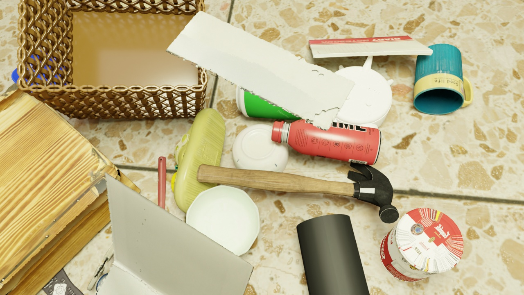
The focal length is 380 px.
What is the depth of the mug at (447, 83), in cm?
69.9
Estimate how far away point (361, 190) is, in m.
0.583
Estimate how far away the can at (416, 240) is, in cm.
55.2
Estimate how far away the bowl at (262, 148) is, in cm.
67.7
